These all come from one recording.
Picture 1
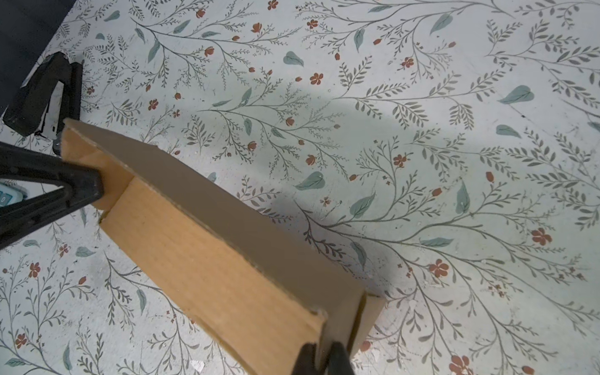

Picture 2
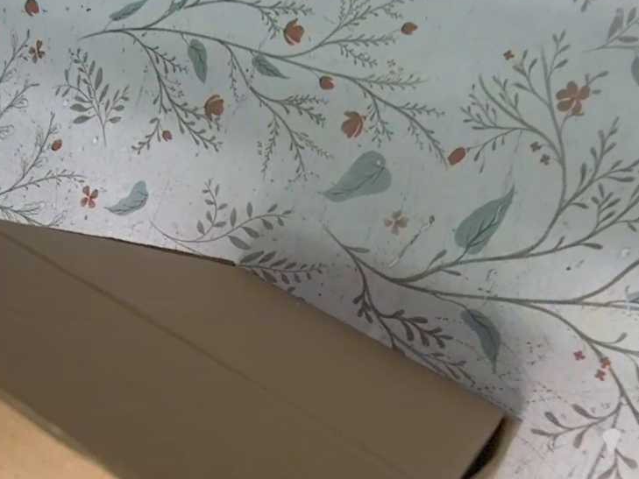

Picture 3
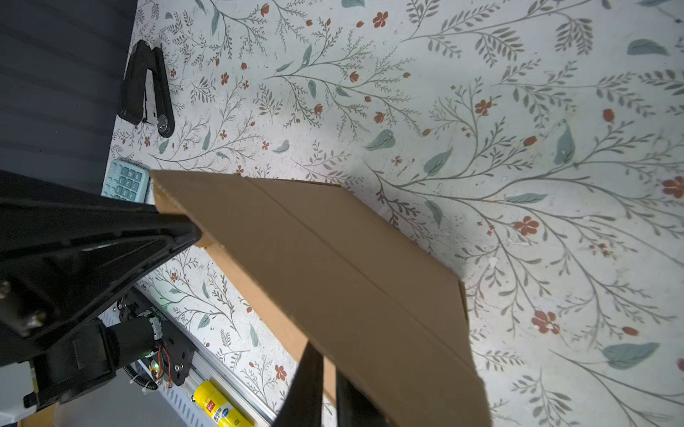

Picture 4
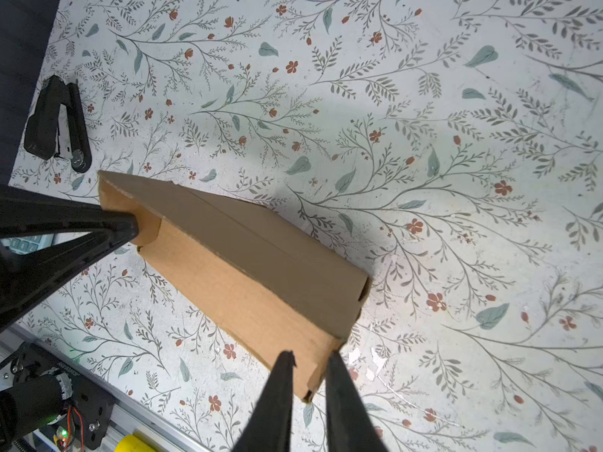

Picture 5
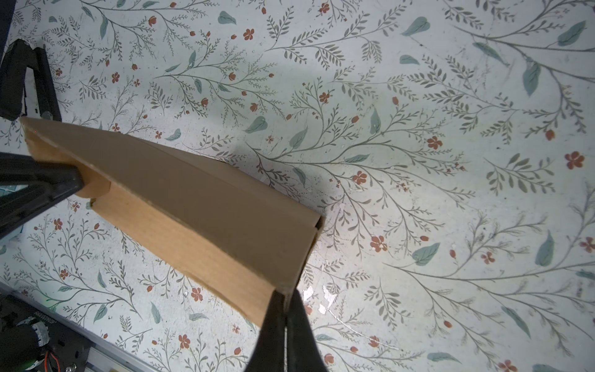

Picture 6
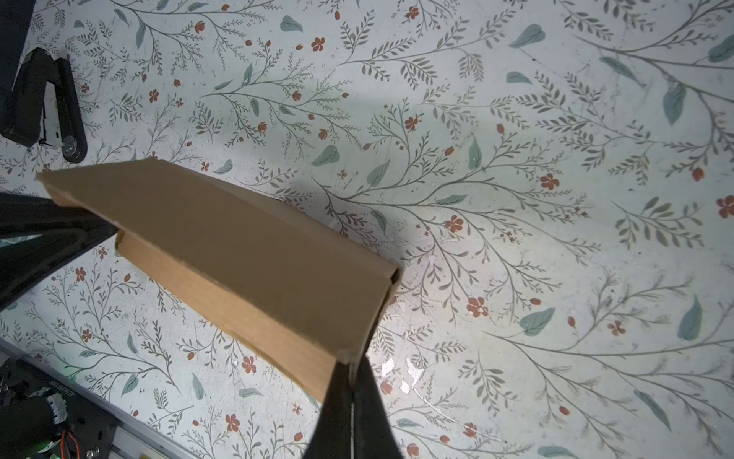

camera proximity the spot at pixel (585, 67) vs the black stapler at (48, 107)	spot at pixel (585, 67)
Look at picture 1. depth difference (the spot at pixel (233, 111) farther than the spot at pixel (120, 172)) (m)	0.208
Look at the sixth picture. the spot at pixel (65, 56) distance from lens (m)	0.392
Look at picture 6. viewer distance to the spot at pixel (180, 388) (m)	0.307
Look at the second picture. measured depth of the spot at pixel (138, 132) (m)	0.337
